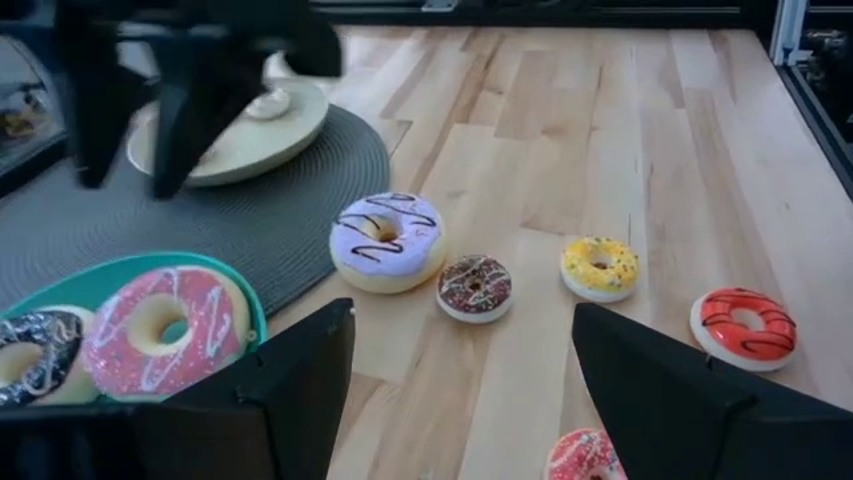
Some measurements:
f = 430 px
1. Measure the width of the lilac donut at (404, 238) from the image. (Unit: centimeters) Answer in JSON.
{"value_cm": 7.5}
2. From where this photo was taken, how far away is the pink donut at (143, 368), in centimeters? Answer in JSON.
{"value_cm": 22.0}
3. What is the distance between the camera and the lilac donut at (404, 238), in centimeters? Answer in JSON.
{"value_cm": 28.6}
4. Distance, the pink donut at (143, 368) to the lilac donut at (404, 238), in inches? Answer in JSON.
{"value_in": 6.4}
